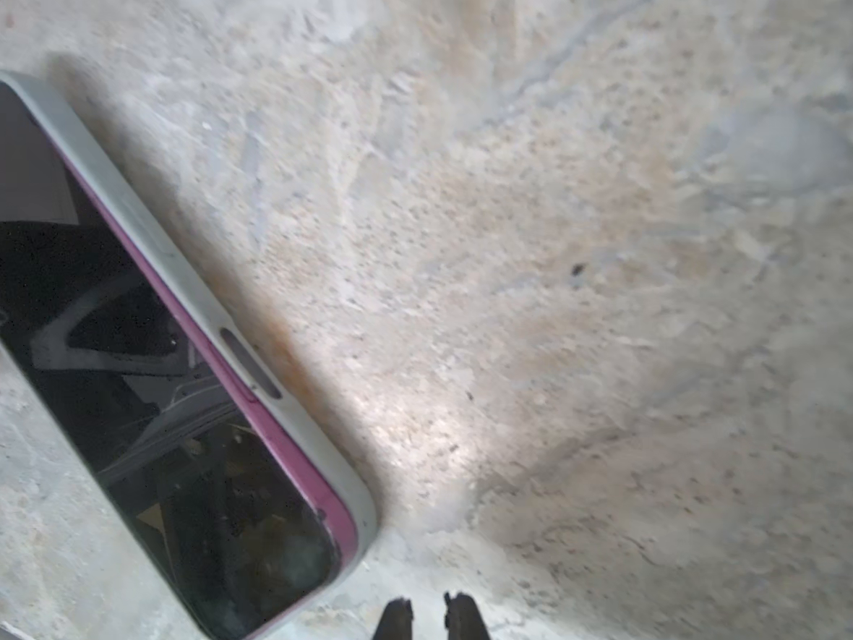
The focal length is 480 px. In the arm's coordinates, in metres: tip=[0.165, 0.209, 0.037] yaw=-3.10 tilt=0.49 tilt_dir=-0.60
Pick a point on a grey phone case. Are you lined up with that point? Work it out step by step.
Grey phone case: at (314, 439)
Spot straight below the gripper: (458, 550)
Error right in the picture ≈ -0.036 m
Error up in the picture ≈ 0.025 m
Picture right, in the arm's axes = (cos(yaw), sin(yaw)) = (cos(-3.10), sin(-3.10)) = (-0.999, -0.042)
Picture up, in the arm's axes = (-sin(yaw), cos(yaw)) = (0.042, -0.999)
Move = error right × picture right + error up × picture up = -0.036 × (-0.999, -0.042) + 0.025 × (0.042, -0.999) = (0.037, -0.023) m
Goal = tip + move = (0.165, 0.209) + (0.037, -0.023) = (0.202, 0.186) m
Length of the move = √(0.037² + (-0.023)²) = 0.044 m
Lined up (within 0.02 m)? 0.044 ≥ 0.02, so no
